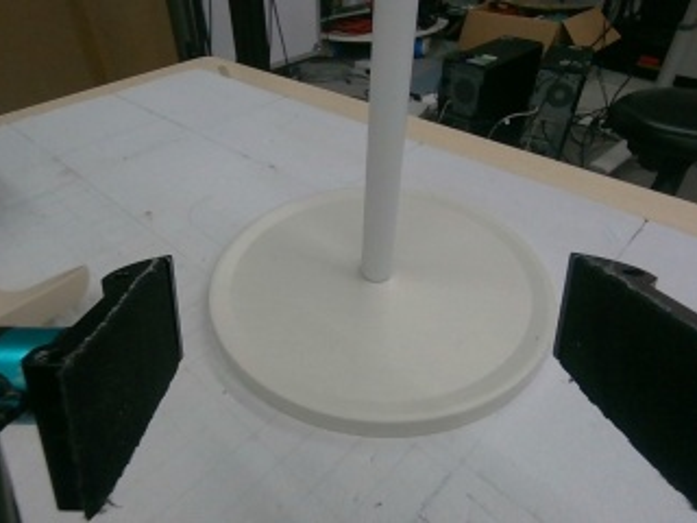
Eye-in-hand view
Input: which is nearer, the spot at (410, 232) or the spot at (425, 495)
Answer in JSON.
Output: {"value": "spot at (425, 495)"}
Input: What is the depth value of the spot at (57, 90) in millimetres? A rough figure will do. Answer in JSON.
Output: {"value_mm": 1760}
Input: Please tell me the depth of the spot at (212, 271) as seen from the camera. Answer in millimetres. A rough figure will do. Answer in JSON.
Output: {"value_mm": 316}
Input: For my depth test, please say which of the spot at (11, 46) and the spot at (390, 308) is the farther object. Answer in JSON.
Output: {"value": "spot at (11, 46)"}
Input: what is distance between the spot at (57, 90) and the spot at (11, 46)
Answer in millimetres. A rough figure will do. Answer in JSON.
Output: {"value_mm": 205}
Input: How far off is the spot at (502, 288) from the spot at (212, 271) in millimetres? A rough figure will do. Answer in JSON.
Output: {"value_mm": 185}
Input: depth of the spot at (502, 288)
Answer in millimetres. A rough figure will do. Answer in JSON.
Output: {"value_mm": 284}
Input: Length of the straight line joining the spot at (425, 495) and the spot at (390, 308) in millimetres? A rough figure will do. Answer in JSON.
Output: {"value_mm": 101}
